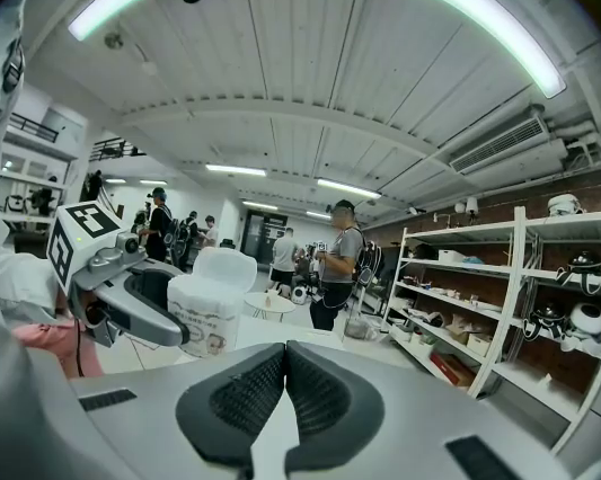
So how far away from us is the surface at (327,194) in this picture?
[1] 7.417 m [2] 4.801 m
2
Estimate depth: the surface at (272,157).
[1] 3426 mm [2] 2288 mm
1
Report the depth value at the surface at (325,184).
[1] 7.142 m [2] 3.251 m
2
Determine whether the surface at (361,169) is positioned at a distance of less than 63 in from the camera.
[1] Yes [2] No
2
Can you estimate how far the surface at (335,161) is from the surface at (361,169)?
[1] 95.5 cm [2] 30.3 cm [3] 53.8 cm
3
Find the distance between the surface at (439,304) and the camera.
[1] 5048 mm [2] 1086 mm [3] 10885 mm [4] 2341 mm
4
